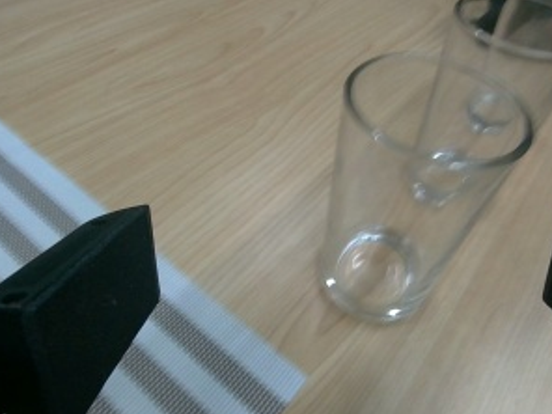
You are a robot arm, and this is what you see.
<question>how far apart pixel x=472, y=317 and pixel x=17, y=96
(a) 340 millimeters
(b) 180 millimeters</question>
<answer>(a)</answer>
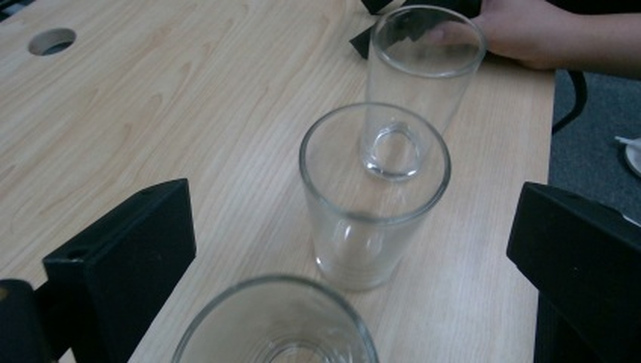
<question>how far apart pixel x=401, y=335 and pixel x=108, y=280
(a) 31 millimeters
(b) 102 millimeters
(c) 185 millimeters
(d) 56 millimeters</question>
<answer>(c)</answer>
